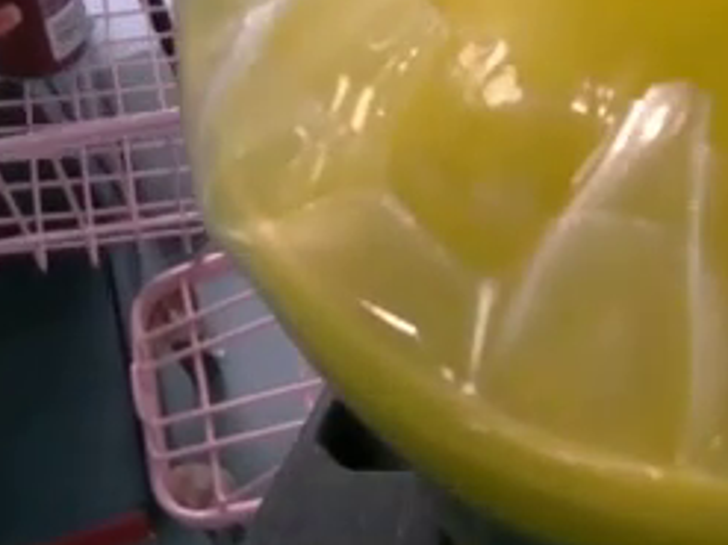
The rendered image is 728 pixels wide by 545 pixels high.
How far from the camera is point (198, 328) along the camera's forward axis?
1.20 m

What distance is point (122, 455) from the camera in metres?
1.07

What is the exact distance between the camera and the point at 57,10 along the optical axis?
621 mm

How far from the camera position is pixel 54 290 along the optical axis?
3.785 feet

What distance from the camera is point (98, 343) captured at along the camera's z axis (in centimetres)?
112.4

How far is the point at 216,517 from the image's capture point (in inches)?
39.43

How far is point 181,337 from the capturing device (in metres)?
1.18

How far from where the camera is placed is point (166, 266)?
4.019 feet

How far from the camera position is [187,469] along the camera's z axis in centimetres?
105.0
